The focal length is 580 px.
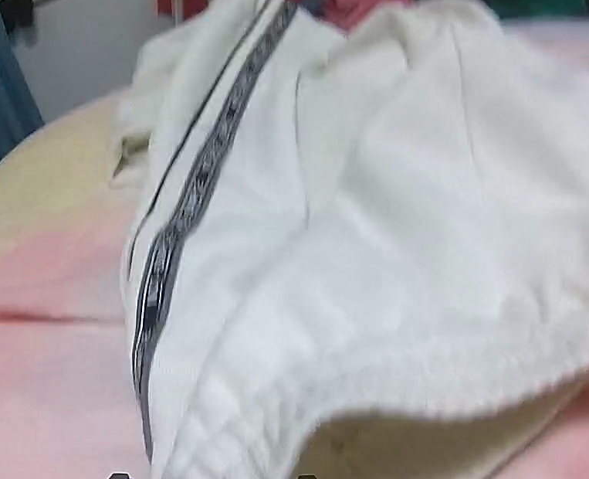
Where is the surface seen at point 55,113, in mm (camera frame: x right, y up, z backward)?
(-742, 427, -1709)

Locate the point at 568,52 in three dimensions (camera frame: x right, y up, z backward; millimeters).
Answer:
(306, 216, -565)

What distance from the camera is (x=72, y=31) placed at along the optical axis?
5.291 ft

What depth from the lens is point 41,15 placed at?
1581mm

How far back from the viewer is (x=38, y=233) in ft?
1.336

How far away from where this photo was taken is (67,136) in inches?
23.70

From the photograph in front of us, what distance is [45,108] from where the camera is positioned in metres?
1.697

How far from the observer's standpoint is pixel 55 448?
0.211 meters

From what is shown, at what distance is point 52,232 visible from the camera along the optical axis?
1.316 ft

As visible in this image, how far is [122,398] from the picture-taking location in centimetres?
23.1

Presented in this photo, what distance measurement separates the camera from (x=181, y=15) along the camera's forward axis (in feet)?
4.265

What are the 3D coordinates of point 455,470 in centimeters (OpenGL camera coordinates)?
(4.8, -6.4, -15.2)
